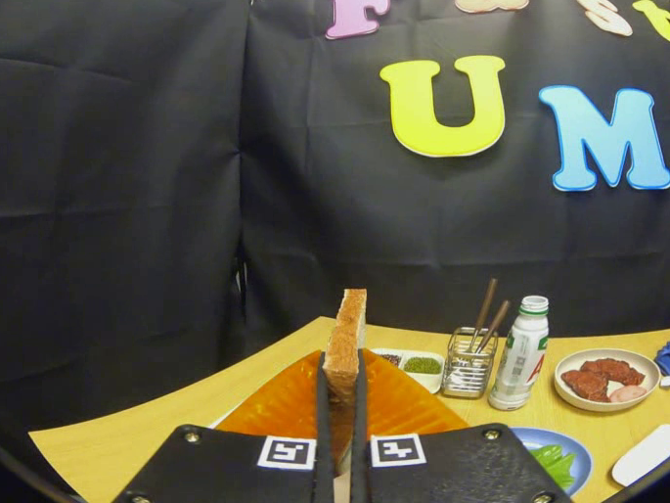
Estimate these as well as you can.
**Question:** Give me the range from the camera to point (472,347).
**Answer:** 44.6cm

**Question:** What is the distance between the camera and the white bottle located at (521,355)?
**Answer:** 34.9cm

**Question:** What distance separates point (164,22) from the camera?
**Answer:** 54.9cm

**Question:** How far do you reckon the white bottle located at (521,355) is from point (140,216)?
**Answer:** 80.1cm

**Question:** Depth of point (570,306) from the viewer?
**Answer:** 60.2cm

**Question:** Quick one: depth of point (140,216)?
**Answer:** 65.1cm

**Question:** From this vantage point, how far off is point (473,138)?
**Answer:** 64.3cm

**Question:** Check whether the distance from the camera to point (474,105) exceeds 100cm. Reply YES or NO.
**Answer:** NO

